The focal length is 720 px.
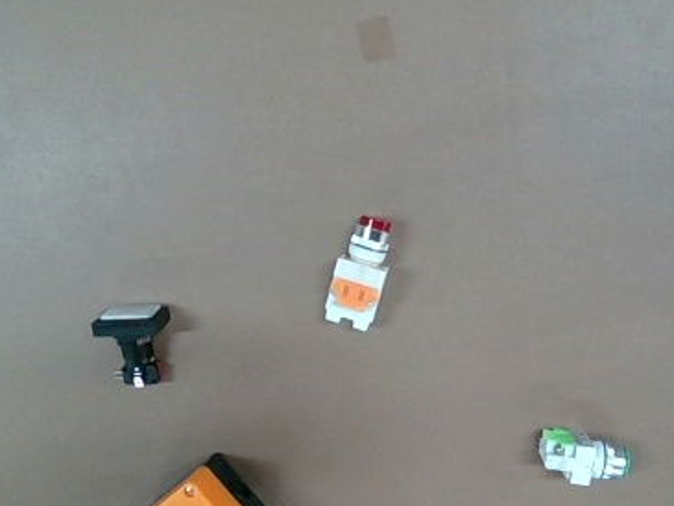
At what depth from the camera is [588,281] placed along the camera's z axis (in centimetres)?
52.1

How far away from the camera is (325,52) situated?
1.750 feet

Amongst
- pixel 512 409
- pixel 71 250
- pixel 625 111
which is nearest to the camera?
pixel 625 111

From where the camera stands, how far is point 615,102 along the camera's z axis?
0.51 metres

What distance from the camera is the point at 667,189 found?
50.7 cm

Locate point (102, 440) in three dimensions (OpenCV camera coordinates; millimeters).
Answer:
(-191, 154, 590)

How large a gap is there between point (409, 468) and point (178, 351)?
20.5 cm

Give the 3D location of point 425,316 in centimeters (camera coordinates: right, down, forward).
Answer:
(6.8, 4.9, 54.2)

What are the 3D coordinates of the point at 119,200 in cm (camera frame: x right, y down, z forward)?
(-16.7, -4.0, 56.7)

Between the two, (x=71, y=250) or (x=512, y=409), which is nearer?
(x=512, y=409)

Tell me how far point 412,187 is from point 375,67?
3.58 inches

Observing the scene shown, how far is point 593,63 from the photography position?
506 mm

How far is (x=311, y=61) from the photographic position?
0.54 meters

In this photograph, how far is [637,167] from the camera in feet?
1.67

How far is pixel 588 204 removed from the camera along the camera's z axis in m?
0.52

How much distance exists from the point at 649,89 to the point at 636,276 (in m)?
0.13

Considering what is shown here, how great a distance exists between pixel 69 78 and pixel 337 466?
363 millimetres

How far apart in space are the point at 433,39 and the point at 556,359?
25.3 centimetres

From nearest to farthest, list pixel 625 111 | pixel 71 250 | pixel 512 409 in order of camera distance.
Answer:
pixel 625 111 < pixel 512 409 < pixel 71 250

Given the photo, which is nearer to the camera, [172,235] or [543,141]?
[543,141]

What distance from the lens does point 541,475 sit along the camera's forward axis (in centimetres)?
54.0

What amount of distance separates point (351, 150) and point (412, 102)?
57 millimetres

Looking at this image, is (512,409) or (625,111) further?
(512,409)
